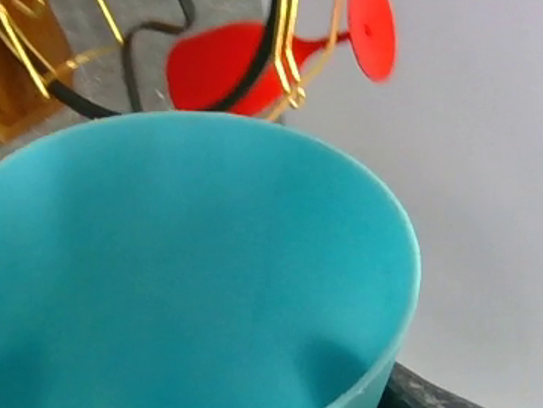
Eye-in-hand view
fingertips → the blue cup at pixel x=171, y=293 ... 1.3 centimeters
